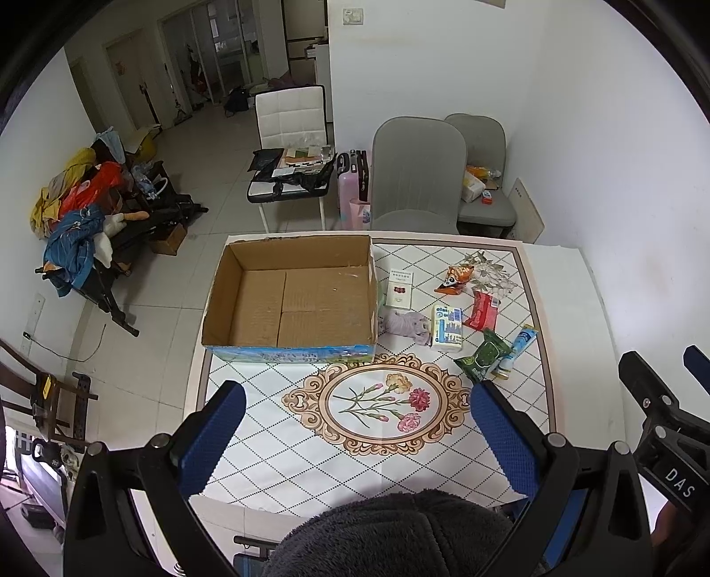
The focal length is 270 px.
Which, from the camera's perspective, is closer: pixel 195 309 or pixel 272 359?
pixel 272 359

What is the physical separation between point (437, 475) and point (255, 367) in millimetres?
448

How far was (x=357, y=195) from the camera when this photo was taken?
130.5 cm

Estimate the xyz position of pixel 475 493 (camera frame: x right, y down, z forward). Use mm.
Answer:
(242, 392, 417)

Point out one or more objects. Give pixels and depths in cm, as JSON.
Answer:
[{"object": "purple plush", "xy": [406, 326], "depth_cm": 55.7}, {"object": "cardboard box", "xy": [291, 298], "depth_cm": 63.0}]

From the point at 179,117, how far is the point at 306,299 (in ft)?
15.961

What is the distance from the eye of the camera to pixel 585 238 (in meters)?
0.718

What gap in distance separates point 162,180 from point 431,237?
2.259 metres

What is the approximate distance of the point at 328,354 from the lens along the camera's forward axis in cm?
49.5

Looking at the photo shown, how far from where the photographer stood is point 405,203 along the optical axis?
3.730 ft

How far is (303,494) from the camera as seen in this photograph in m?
0.430

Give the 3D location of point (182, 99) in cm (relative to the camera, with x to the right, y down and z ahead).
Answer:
(-289.8, -336.7, 283.9)

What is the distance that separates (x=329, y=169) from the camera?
1.289 m

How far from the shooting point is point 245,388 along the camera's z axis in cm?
53.6

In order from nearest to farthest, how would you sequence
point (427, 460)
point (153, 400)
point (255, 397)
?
point (427, 460) → point (255, 397) → point (153, 400)

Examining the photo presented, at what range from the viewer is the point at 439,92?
1020 millimetres

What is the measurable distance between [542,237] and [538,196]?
204mm

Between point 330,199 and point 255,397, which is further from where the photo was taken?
point 330,199
